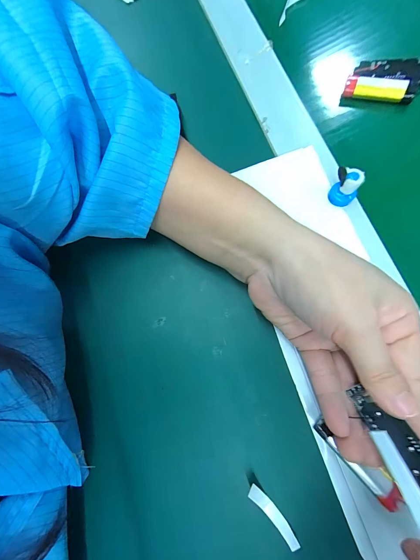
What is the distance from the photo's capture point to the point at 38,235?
176 millimetres

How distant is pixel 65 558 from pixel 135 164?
25.3 centimetres

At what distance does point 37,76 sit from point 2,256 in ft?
0.323

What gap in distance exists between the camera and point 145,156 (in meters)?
0.171

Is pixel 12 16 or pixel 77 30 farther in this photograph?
pixel 77 30

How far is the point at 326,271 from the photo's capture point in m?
0.139

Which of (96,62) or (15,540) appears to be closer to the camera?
(15,540)

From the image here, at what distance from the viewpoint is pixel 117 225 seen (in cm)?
19.6

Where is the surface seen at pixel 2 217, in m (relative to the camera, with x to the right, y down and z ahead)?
(-0.123, -0.036, 0.146)

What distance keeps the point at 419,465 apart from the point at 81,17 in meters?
0.329

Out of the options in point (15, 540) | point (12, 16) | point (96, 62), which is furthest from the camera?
point (96, 62)

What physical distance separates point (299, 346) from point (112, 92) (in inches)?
8.06

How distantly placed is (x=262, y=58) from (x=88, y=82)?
0.607 feet

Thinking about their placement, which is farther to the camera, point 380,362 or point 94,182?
point 94,182

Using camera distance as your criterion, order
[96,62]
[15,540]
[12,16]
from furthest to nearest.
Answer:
1. [96,62]
2. [12,16]
3. [15,540]

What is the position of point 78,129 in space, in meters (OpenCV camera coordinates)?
(-0.081, -0.090, 0.159)

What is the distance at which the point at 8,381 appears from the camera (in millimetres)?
134

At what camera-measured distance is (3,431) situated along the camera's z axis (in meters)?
0.121

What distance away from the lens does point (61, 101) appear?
142 millimetres

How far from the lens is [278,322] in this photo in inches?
7.09

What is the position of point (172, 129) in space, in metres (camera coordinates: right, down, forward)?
(-0.027, -0.099, 0.182)

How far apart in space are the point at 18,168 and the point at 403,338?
231 millimetres

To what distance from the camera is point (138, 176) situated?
17.3 cm
